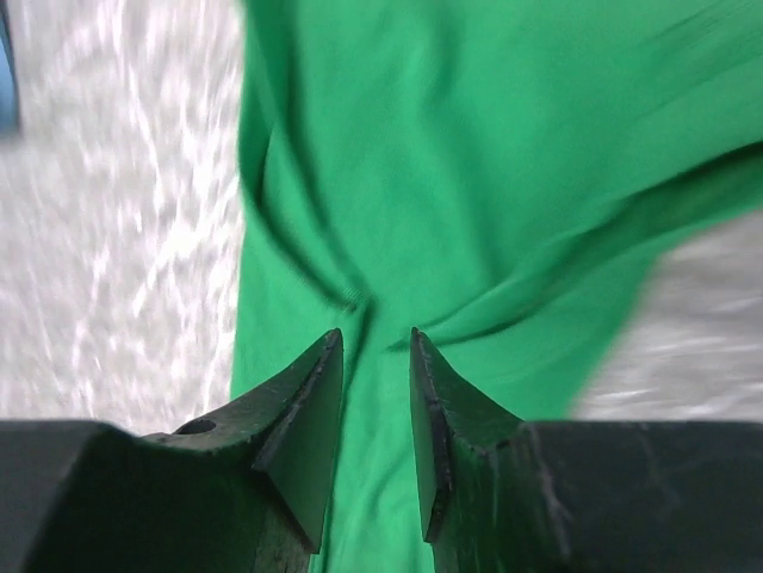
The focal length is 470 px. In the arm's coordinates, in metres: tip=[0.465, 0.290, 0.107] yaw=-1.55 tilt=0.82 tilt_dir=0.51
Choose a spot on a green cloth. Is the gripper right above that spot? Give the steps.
Green cloth: pixel (475, 172)
Spot straight below the gripper: (457, 298)
Offset right in the image ≈ 0.007 m
Offset up in the image ≈ 0.057 m
Image right, in the arm's axes = (cos(yaw), sin(yaw)) = (cos(-1.55), sin(-1.55)) = (0.021, -1.000)
Image up, in the arm's axes = (-sin(yaw), cos(yaw)) = (1.000, 0.021)
Move = offset right · image right + offset up · image up = 0.007 · (0.021, -1.000) + 0.057 · (1.000, 0.021) = (0.057, -0.006) m
Target = tip + move = (0.465, 0.290) + (0.057, -0.006) = (0.522, 0.284) m
Length of the move = √(0.057² + (-0.006)²) = 0.057 m
Lined up (within 0.02 m)? 0.057 ≥ 0.02, so no
